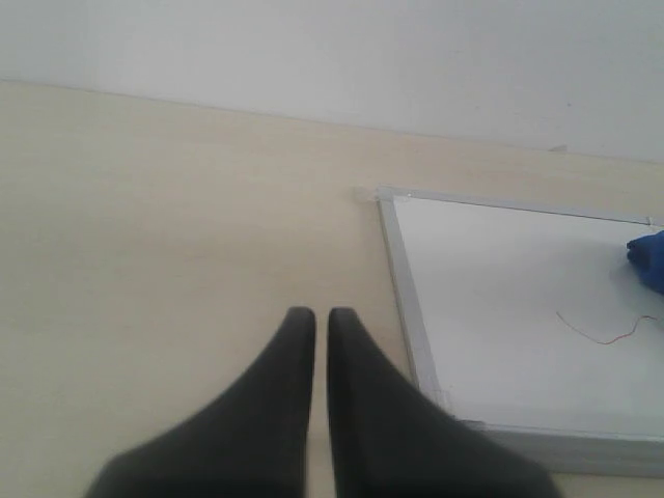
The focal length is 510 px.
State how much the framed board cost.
Can't tell from the photo
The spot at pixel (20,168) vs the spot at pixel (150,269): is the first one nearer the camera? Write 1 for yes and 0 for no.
0
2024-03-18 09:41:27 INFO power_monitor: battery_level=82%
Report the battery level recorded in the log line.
82%
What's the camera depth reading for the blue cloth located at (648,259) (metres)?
0.441
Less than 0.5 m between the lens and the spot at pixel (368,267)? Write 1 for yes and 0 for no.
1
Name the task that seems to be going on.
Probably wiping a whiteboard
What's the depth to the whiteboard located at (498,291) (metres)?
0.415
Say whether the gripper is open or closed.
Closed, or nearly closed
